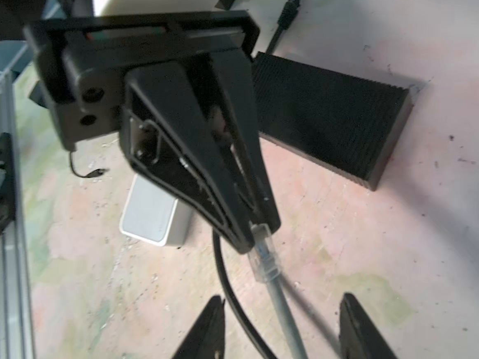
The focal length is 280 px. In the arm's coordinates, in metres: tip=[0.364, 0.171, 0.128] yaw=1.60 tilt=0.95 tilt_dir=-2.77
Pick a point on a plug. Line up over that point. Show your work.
Plug: at (267, 258)
Spot straight below the gripper: (346, 293)
Offset right in the image: about -0.007 m
Offset up in the image: about 0.016 m
Image right, in the arm's axes = (cos(yaw), sin(yaw)) = (cos(1.60), sin(1.60)) = (-0.029, 1.000)
Image up, in the arm's axes = (-sin(yaw), cos(yaw)) = (-1.000, -0.029)
Move = offset right * image right + offset up * image up = -0.007 * (-0.029, 1.000) + 0.016 * (-1.000, -0.029) = (-0.016, -0.007) m
New position = tip + move = (0.364, 0.171) + (-0.016, -0.007) = (0.348, 0.164) m
Distance to move = sqrt((-0.016)^2 + (-0.007)^2) = 0.017 m
Already lined up (within 0.02 m)? 0.017 < 0.02, so yes
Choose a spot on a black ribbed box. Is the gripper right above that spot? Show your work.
Black ribbed box: at (328, 119)
Spot straight below the gripper: (346, 293)
Offset right in the image: about 0.005 m, ignoring height (the point only appears left of the landing spot because of the viewpoint)
Offset up in the image: about 0.111 m
Image right, in the arm's axes = (cos(yaw), sin(yaw)) = (cos(1.60), sin(1.60)) = (-0.029, 1.000)
Image up, in the arm's axes = (-sin(yaw), cos(yaw)) = (-1.000, -0.029)
Move = offset right * image right + offset up * image up = 0.005 * (-0.029, 1.000) + 0.111 * (-1.000, -0.029) = (-0.111, 0.002) m
New position = tip + move = (0.364, 0.171) + (-0.111, 0.002) = (0.253, 0.173) m
Distance to move = sqrt((-0.111)^2 + 0.002^2) = 0.111 m
Lined up (within 0.02 m)? 0.111 >= 0.02, so no
